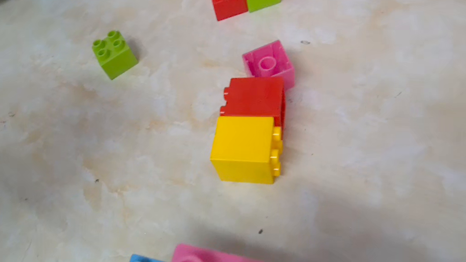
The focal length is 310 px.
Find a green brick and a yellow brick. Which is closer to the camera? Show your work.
Green brick: at (115, 56), depth ≈ 28.7 cm
Yellow brick: at (245, 150), depth ≈ 19.6 cm
Depths: 19.6 < 28.7
Answer: yellow brick
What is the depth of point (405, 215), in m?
0.186
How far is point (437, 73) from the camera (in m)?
0.224
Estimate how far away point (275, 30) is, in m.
0.280
